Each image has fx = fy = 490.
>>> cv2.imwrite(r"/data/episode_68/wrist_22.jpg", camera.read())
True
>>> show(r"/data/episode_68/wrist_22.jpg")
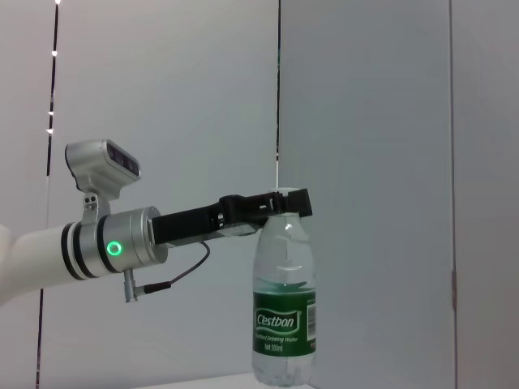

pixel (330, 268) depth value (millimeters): 798
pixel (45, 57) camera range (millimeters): 783
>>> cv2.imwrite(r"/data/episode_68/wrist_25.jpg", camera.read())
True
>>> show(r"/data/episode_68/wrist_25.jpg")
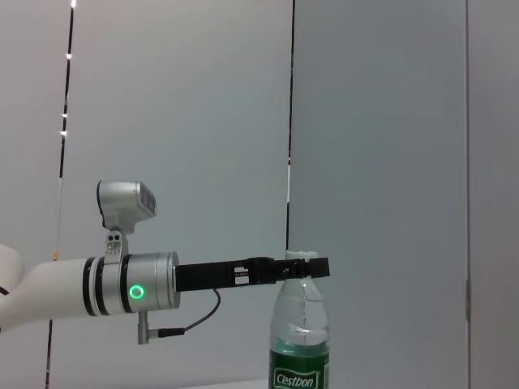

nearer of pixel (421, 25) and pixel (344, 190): pixel (421, 25)
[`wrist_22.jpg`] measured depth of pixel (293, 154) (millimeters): 905
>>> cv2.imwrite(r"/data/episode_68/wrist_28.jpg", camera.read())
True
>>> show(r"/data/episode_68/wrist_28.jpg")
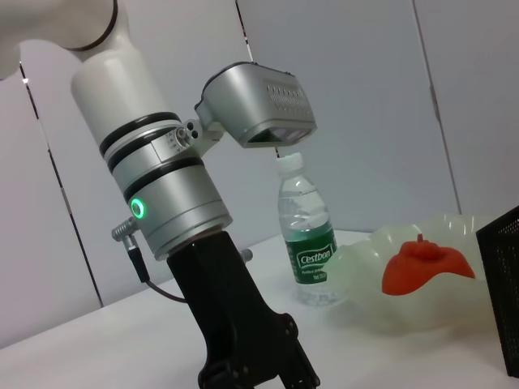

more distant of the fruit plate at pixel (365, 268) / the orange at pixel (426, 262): fruit plate
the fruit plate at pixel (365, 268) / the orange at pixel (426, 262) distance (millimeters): 100
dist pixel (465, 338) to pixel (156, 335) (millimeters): 373
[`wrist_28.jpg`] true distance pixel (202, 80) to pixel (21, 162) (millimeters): 341
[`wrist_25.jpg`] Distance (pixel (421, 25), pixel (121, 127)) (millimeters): 487
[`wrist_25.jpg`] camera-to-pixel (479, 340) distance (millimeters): 568
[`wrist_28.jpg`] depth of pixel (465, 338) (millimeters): 418
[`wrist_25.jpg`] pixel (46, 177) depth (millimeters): 768
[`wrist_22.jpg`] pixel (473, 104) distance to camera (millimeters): 581
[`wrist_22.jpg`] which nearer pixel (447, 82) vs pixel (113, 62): pixel (447, 82)
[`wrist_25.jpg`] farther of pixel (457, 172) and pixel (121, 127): pixel (121, 127)
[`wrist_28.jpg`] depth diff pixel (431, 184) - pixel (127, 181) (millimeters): 365
